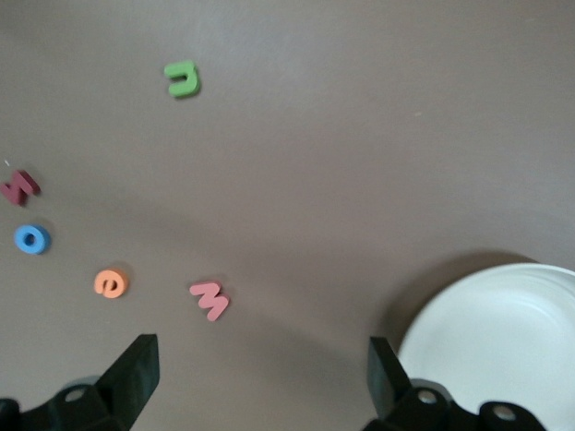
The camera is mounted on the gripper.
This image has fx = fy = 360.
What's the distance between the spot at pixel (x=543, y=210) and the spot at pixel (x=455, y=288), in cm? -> About 9.7 cm
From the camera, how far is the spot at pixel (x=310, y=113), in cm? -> About 28.7 cm
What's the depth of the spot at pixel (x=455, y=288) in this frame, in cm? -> About 29.4 cm
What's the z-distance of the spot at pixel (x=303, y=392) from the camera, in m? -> About 0.329 m
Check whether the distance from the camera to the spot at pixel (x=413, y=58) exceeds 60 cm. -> No
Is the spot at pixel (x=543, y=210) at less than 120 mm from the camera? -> No
